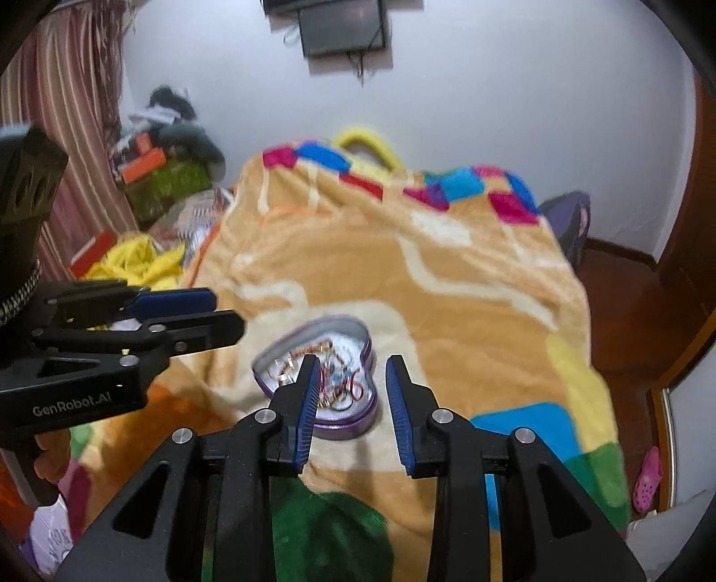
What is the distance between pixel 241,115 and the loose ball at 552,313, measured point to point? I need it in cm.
I can't find the loose ball in this picture.

Which one is farther, camera-wise: pixel 215,99 or pixel 533,326?
Pixel 215,99

What is the distance between the camera and the tin? I need it in cm.
Approximately 17.2 cm

